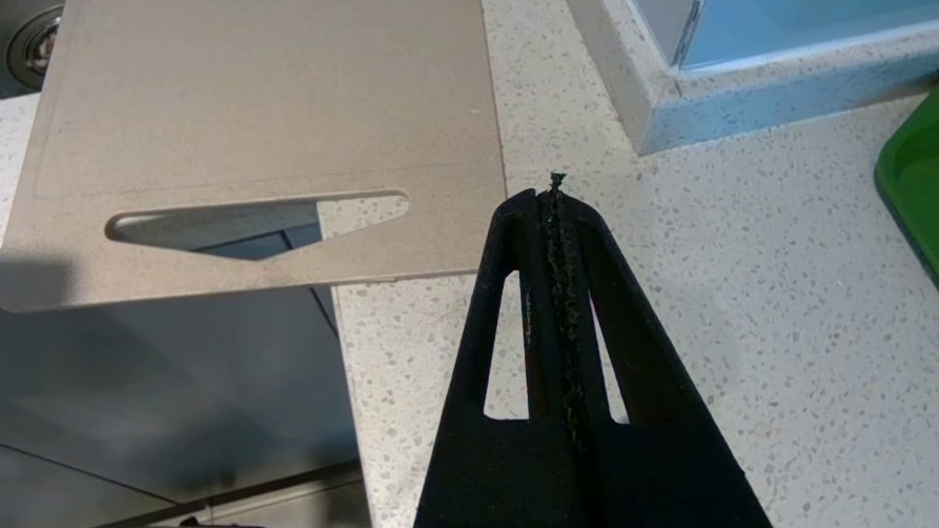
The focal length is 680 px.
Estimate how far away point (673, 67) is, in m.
0.322
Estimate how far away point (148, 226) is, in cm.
34.0
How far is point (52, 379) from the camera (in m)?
0.499
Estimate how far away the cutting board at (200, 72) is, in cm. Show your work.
Actual span ≈ 24.7 cm
Edges: (46, 86), (486, 49)
Span in the image = √((486 − 46)² + (86 − 49)²) = 442 px
Depth = focal length × actual span ÷ span in the image = 680 × 24.7 ÷ 442 = 38.0 cm
